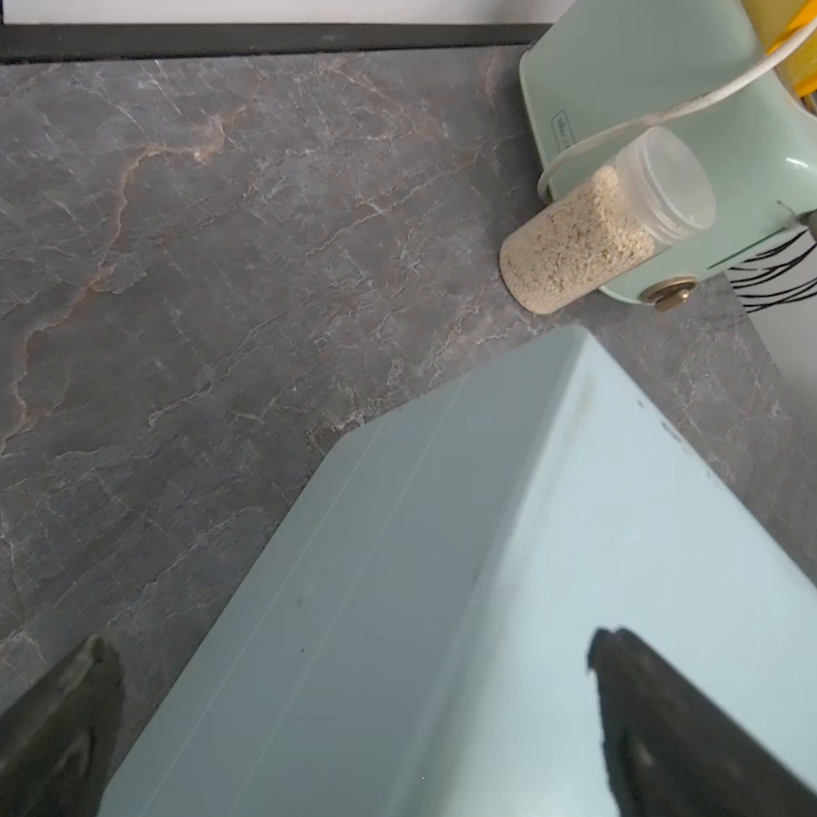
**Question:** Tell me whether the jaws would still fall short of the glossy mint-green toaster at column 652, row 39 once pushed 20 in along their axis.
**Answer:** No.

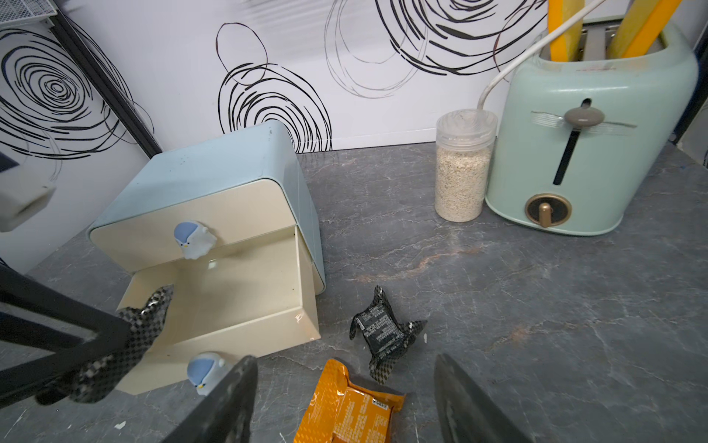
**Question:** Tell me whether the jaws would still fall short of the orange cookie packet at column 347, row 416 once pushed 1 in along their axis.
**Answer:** Yes.

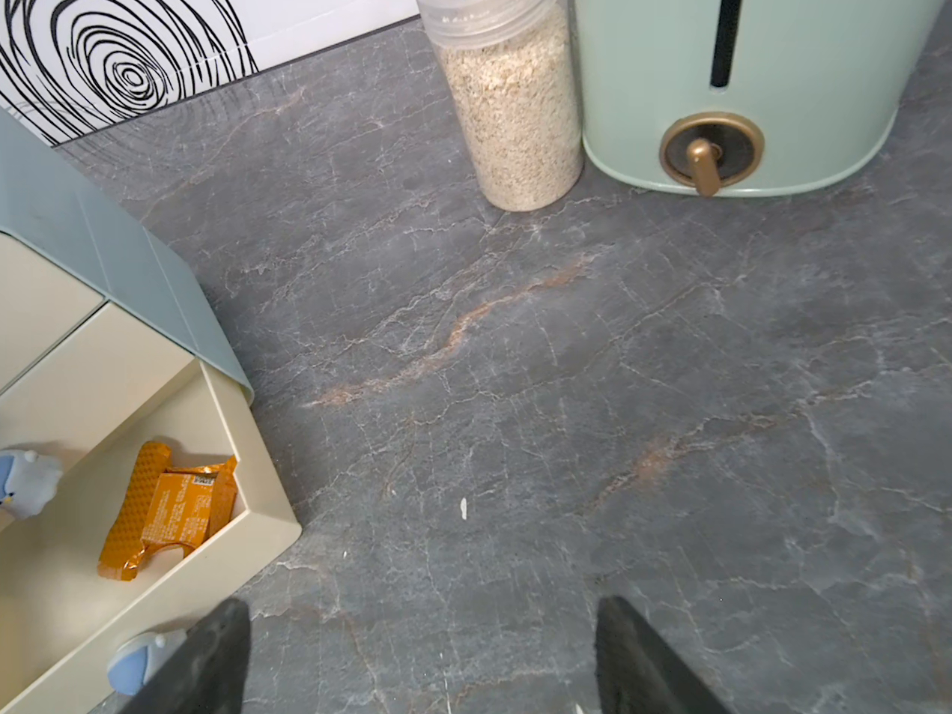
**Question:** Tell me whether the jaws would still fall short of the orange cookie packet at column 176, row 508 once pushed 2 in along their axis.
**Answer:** Yes.

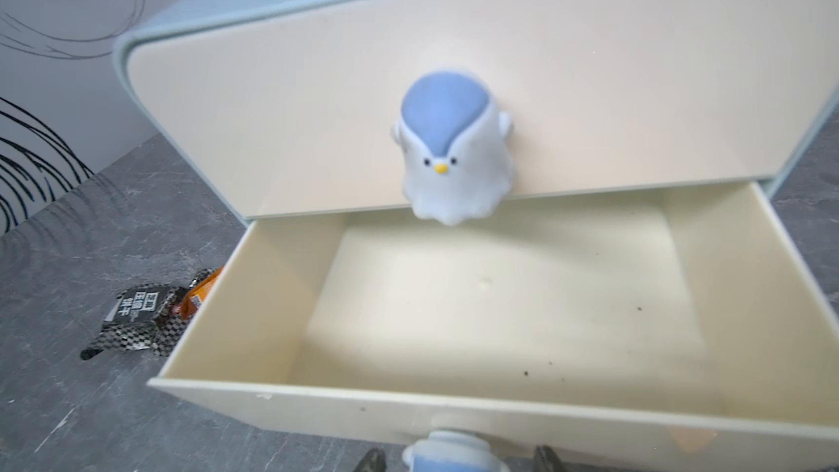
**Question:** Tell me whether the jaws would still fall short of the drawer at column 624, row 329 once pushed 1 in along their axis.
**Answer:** Yes.

